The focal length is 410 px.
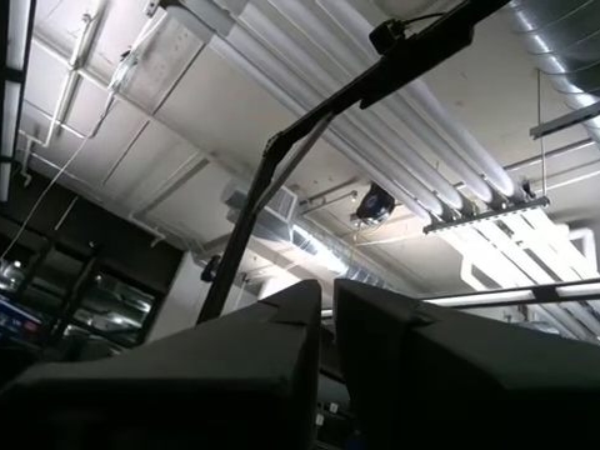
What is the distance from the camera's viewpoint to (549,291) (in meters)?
2.239

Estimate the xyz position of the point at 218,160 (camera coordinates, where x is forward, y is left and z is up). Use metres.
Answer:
(3.485, 0.709, 0.555)

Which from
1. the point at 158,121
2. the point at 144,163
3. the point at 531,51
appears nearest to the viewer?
the point at 531,51

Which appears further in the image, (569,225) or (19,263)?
(19,263)

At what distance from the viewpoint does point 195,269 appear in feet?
17.153

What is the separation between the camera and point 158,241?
5111mm

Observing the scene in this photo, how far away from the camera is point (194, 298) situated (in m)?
5.099

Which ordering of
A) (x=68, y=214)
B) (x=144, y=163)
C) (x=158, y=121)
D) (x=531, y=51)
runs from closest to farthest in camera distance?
(x=531, y=51) → (x=158, y=121) → (x=144, y=163) → (x=68, y=214)

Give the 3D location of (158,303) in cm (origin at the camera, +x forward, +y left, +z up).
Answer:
(493.0, 175.1, -96.4)

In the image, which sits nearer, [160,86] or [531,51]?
[531,51]

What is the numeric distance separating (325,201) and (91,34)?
2158mm

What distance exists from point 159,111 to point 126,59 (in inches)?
22.05

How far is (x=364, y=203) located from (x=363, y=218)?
0.116 metres

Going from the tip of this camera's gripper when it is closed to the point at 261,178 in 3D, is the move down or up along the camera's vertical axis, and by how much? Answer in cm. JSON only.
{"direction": "up", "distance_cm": 13.6}

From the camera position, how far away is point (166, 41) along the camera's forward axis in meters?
2.539

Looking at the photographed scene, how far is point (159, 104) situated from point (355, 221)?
1858 mm

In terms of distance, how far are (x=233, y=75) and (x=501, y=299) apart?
219.0 cm

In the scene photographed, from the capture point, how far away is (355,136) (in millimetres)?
2216

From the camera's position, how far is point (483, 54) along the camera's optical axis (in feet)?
6.257

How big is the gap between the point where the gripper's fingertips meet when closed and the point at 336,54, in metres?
1.875

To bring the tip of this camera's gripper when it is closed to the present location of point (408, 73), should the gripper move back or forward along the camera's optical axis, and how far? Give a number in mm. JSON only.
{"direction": "forward", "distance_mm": 628}

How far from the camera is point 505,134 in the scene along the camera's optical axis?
2.262 meters

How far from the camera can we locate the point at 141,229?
5037 mm

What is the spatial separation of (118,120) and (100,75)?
1.597 ft

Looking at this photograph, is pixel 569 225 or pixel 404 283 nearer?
pixel 569 225

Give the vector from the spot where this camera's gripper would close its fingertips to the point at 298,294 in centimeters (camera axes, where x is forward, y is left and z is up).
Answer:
(-1.3, 0.8, 0.4)

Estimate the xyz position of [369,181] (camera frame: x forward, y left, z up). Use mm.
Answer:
(3189, -540, 337)
